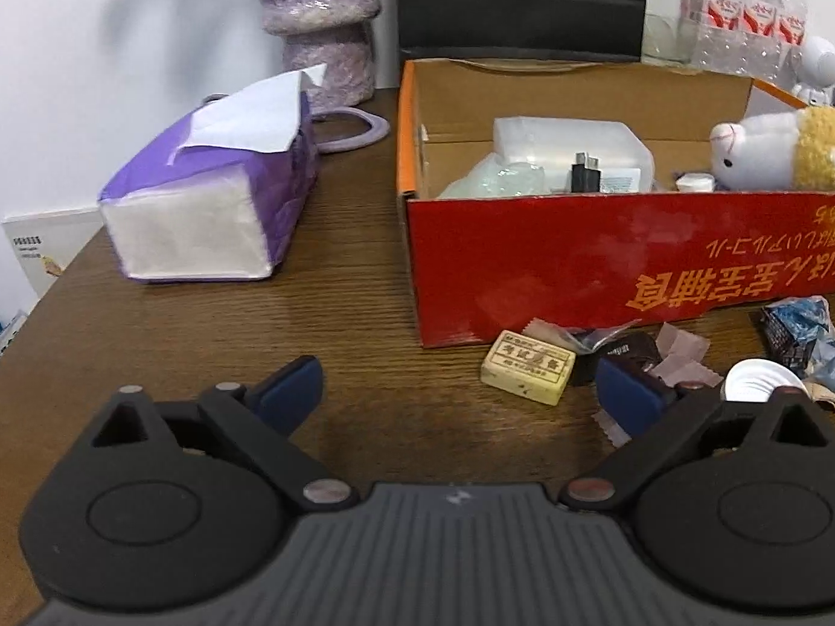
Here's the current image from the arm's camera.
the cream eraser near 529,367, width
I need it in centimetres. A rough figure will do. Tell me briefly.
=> From the image, the width of the cream eraser near 529,367 is estimated at 2 centimetres.
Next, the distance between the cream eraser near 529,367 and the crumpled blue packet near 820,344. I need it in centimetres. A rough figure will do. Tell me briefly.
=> The cream eraser near 529,367 and the crumpled blue packet near 820,344 are 13 centimetres apart.
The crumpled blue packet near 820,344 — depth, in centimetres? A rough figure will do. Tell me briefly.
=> In this image, the depth of the crumpled blue packet near 820,344 is roughly 14 centimetres.
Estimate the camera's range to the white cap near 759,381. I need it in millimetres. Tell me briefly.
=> The z-distance from the camera to the white cap near 759,381 is 143 millimetres.
